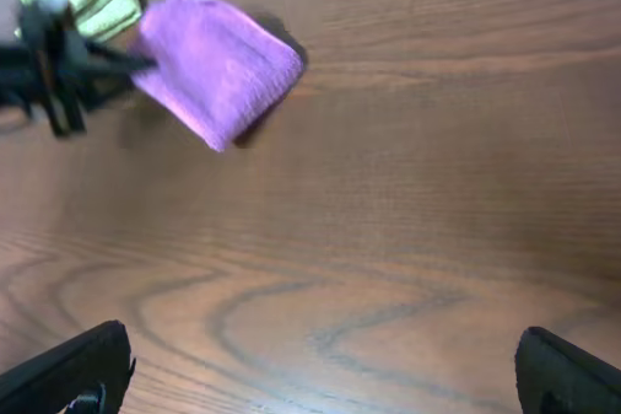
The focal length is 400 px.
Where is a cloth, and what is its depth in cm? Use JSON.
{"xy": [228, 70], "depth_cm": 37.7}
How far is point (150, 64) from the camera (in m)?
0.384
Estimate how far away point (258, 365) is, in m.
0.302
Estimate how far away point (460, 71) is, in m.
0.333
